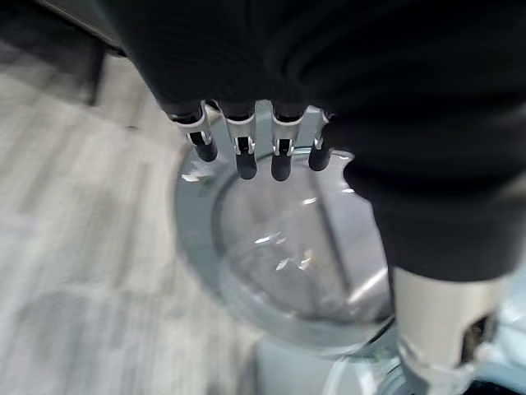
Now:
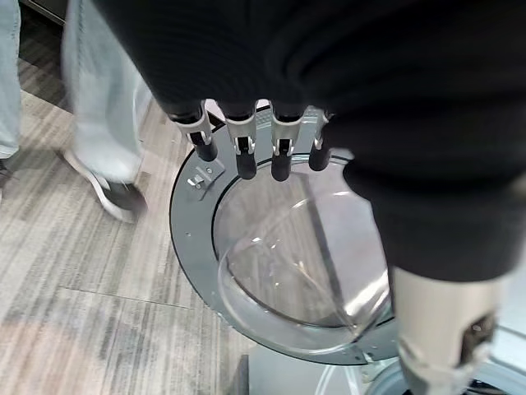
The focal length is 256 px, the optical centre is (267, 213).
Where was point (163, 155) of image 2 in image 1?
[166, 144]
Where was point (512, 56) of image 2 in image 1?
on the gripper
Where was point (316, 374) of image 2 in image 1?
[325, 371]
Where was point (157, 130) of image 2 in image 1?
[159, 117]
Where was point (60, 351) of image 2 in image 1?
[69, 345]
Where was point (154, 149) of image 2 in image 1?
[157, 137]
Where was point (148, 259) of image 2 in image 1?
[154, 251]
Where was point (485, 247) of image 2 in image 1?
on the gripper
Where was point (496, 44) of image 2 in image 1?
on the gripper
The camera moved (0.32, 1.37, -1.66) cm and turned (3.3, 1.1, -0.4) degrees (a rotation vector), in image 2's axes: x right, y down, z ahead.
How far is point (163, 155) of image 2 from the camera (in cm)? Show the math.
In image 1: (166, 144)
Lens distortion: small
Without the rotation = (166, 144) rotated by (-3.3, -1.1, 0.4) degrees = (162, 158)
Parallax in y = 158 - 155 = 3 px, too small to triangulate
Estimated depth ≈ 90.3 cm
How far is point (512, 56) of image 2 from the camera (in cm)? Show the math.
In image 1: it moves with the camera, so can't triangulate
Estimated depth ≈ 4.6 cm
